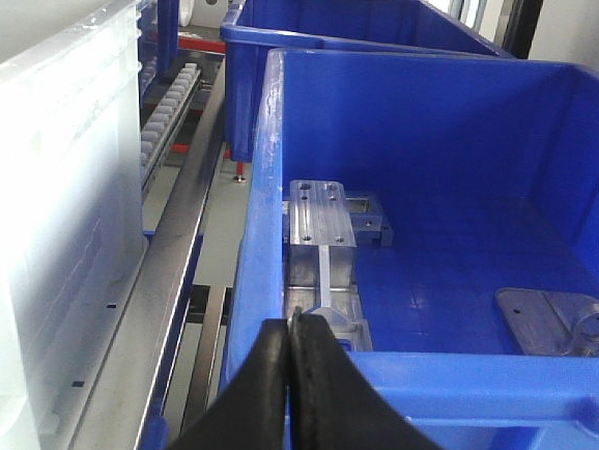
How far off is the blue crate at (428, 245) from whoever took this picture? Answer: Roughly 551 millimeters.
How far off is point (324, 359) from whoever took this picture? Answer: Roughly 102 millimeters.
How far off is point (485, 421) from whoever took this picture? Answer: Roughly 174 millimeters.
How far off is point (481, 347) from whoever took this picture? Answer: Roughly 414 millimeters.
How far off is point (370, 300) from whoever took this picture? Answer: Roughly 456 millimeters.
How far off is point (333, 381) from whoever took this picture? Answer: Roughly 93 millimeters.
